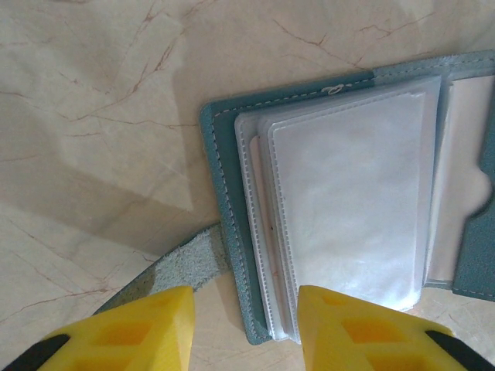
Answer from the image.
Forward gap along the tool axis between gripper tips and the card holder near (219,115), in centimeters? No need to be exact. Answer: 2 centimeters
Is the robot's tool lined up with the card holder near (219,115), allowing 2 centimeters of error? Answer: No
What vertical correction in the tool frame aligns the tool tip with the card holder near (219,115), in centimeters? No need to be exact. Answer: 5 centimeters up
